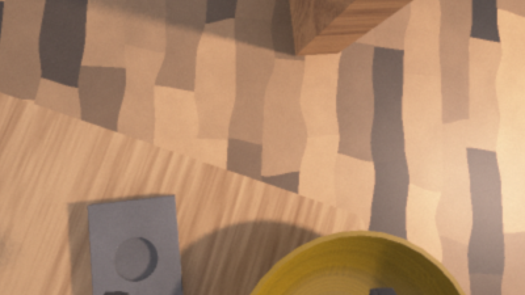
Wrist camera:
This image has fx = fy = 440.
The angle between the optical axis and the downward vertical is 11 degrees.
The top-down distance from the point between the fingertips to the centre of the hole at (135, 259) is 5 cm.
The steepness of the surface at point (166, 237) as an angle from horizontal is 0 degrees.
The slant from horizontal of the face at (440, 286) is 66 degrees.
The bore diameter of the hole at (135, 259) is 3 cm.
